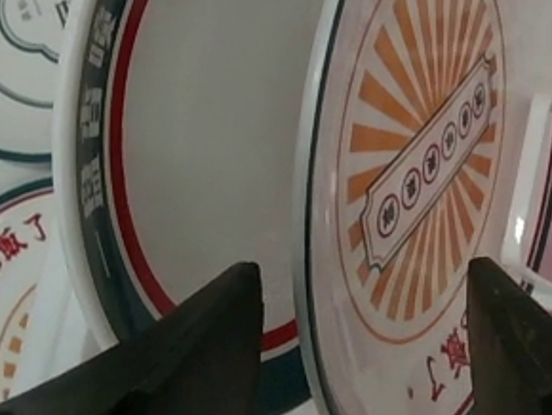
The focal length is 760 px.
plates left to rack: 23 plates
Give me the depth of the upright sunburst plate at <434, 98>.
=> It's roughly 7.9 inches from the lens.
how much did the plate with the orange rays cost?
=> i can't tell its price from the photo.
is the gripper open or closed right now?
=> it's open
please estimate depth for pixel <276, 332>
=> About 8.9 inches from the camera.
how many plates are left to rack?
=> 23 plates
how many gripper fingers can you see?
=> there are two gripper fingers in view.
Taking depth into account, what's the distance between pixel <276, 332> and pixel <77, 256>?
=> The distance is about 3.4 inches.
